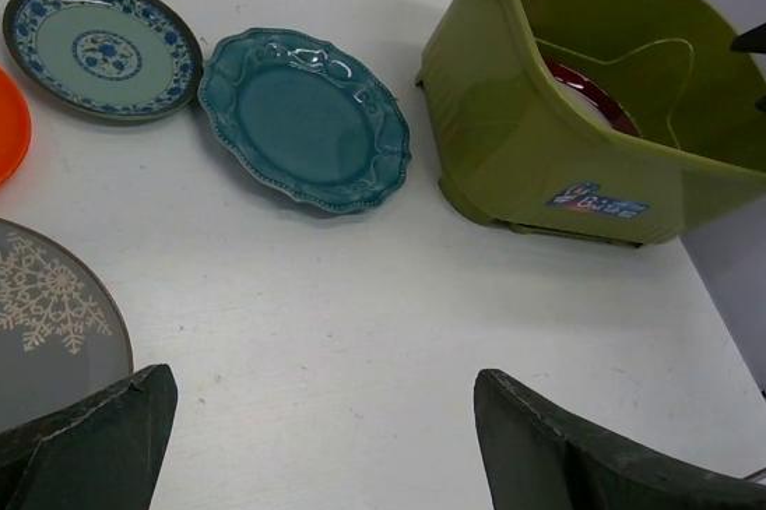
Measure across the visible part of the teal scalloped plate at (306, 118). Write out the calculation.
Actual span ≈ 19.9 cm
Opposite edges: (207, 64), (404, 171)
Span in the image = √((404 - 207)² + (171 - 64)²) = 224 px
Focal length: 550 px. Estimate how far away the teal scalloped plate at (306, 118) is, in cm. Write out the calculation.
Depth = focal length · actual span / span in the image = 550 · 19.9 / 224 = 48.9 cm
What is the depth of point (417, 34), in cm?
65.2
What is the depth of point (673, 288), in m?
0.664
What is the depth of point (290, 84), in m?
0.522
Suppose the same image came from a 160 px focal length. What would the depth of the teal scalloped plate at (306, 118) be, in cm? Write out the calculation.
Depth = focal length · actual span / span in the image = 160 · 19.9 / 224 = 14.2 cm
